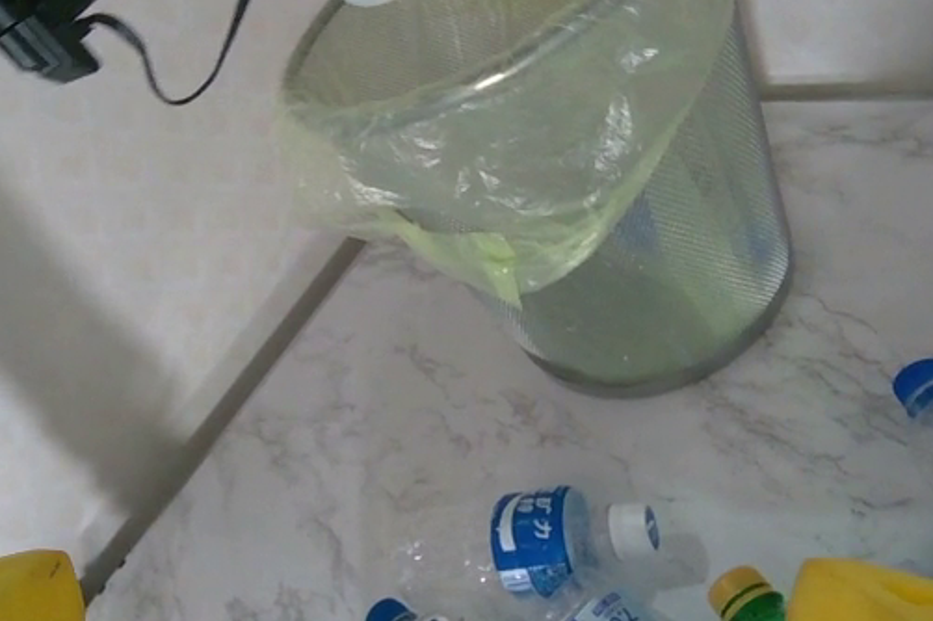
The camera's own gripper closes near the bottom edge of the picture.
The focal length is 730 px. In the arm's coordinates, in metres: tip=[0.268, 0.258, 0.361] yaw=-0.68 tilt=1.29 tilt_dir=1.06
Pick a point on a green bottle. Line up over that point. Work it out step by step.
Green bottle: pixel (742, 597)
Going straight down, the gripper lands: below the image
Offset right in the image ≈ -0.001 m
Offset up in the image ≈ 0.120 m
Image right, in the arm's axes = (cos(yaw), sin(yaw)) = (cos(-0.68), sin(-0.68)) = (0.778, -0.629)
Image up, in the arm's axes = (-sin(yaw), cos(yaw)) = (0.629, 0.778)
Move = offset right * image right + offset up * image up = -0.001 * (0.778, -0.629) + 0.120 * (0.629, 0.778) = (0.075, 0.094) m
Goal = tip + move = (0.268, 0.258) + (0.075, 0.094) = (0.343, 0.352) m
Length of the move = sqrt(0.075^2 + 0.094^2) = 0.120 m
Lined up before the move (within 0.02 m)? 0.120 >= 0.02, so no
